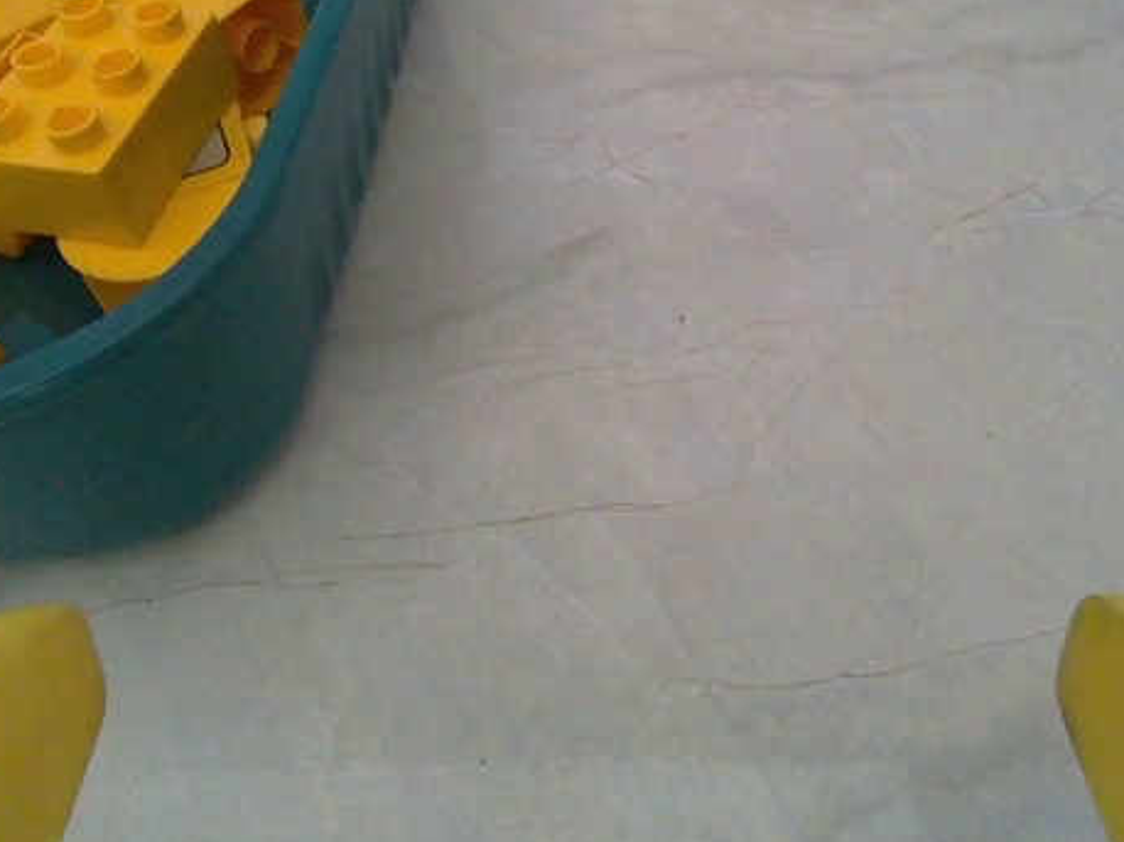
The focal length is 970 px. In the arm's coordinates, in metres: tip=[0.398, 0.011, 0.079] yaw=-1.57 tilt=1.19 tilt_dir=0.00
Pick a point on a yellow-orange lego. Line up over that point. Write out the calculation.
Yellow-orange lego: pixel (79, 148)
Going straight down, the gripper lands at: (589, 829)
Error right in the image ≈ -0.085 m
Error up in the image ≈ 0.092 m
Image right, in the arm's axes = (cos(yaw), sin(yaw)) = (cos(-1.57), sin(-1.57)) = (0.001, -1.000)
Image up, in the arm's axes = (-sin(yaw), cos(yaw)) = (1.000, 0.001)
Move = error right · image right + error up · image up = -0.085 · (0.001, -1.000) + 0.092 · (1.000, 0.001) = (0.092, 0.085) m
New position = tip + move = (0.398, 0.011) + (0.092, 0.085) = (0.490, 0.096) m
Distance to move = √(0.092² + 0.085²) = 0.125 m
Lined up before the move (within 0.02 m)? 0.125 ≥ 0.02, so no
